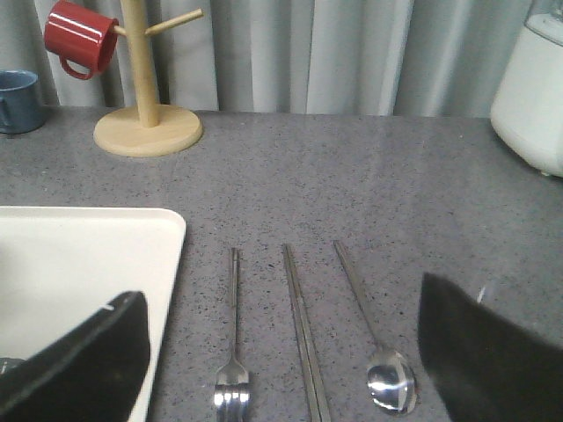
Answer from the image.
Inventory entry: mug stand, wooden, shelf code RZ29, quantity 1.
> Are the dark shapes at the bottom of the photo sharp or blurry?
They look blurry.
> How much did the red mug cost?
Can't tell from the photo.
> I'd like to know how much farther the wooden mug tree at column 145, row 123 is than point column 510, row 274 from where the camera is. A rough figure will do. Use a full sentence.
The difference in camera distance, the wooden mug tree at column 145, row 123 minus point column 510, row 274, is 192mm.
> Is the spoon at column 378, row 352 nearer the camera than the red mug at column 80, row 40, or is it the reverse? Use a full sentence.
The spoon at column 378, row 352 and the red mug at column 80, row 40 differ in depth, and the closer of them is the spoon.
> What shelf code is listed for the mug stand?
The shelf code listed for the mug stand is RZ29.
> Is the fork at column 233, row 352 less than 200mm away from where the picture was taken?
No
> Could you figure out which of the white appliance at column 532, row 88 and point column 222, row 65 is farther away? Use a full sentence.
Of the white appliance at column 532, row 88 and point column 222, row 65, the more remote from the camera is point column 222, row 65.
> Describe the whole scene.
A grey speckled surface holds a fork, a pair of thin sticks and a spoon laid out beside a white tray. Behind them are a wooden stand with a mug hanging from it, another mug at the left and a rounded white object at the right. Pale curtain-like panels form the background, and blurry dark gripper parts show at the bottom.
